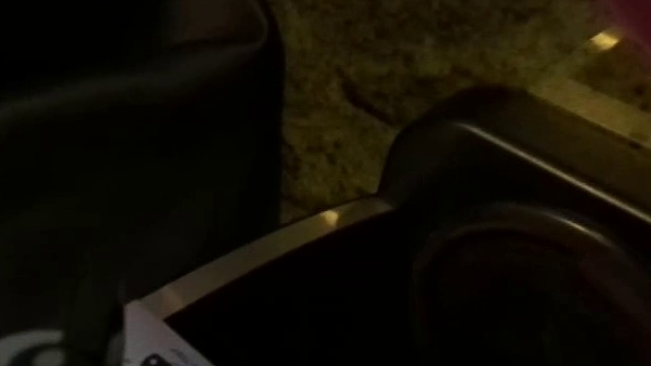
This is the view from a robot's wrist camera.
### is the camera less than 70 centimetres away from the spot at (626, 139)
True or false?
true

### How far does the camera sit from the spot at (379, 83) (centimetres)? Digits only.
44.8

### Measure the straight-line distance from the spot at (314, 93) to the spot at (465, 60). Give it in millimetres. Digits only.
99

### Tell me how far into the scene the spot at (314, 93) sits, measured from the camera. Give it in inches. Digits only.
18.8

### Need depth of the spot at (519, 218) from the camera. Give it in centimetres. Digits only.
37.3

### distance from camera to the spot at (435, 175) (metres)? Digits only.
0.397

